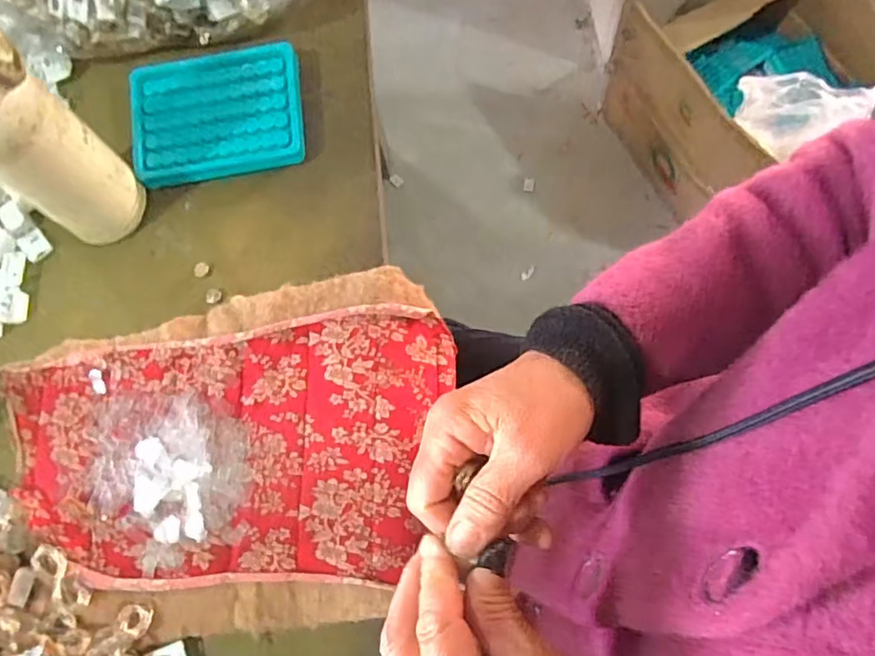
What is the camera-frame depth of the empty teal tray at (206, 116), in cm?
45.3
